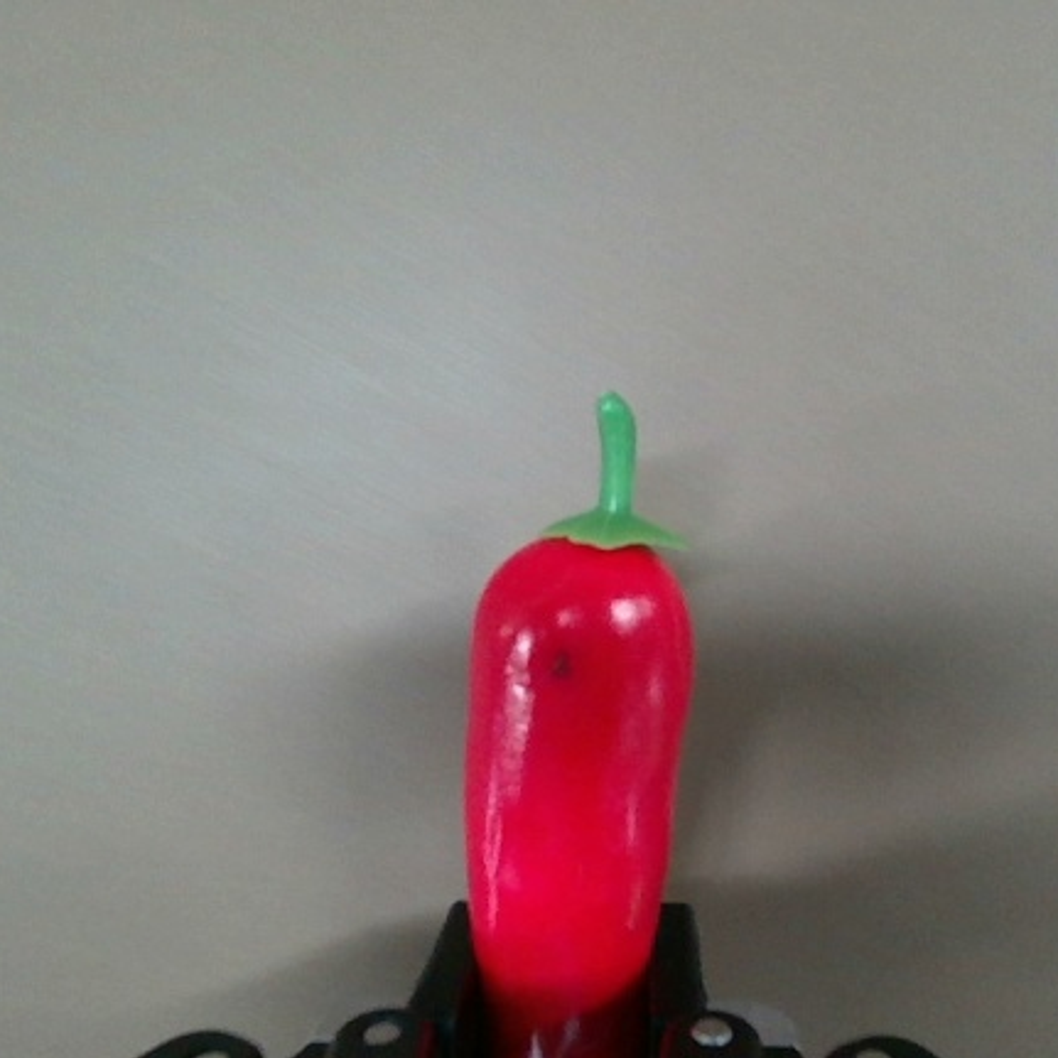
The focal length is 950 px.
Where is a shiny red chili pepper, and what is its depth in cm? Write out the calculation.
Pixel: (580, 664)
Edge pixels: (468, 780), (673, 790)
Size in the image = √((673 - 468)² + (790 - 780)²) = 205 px
Physical size ≈ 2.9 cm
Depth = focal length · physical size / size in the image = 950 · 2.9 / 205 = 13.4 cm
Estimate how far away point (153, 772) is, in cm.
16.7
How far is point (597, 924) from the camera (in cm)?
13.3
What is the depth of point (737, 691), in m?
0.17
